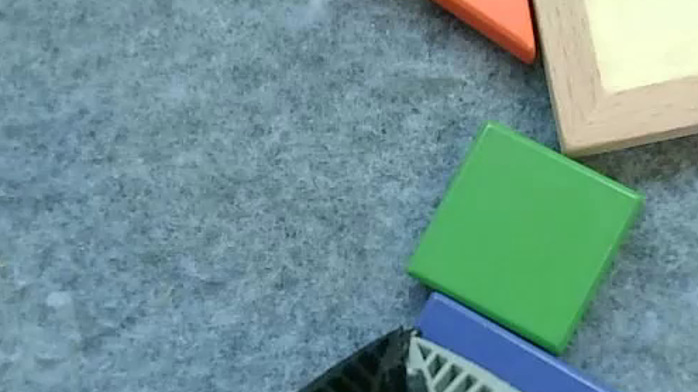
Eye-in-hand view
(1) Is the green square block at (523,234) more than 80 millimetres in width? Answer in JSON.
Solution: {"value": false}
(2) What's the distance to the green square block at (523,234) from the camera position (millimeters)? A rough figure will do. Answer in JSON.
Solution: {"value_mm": 125}
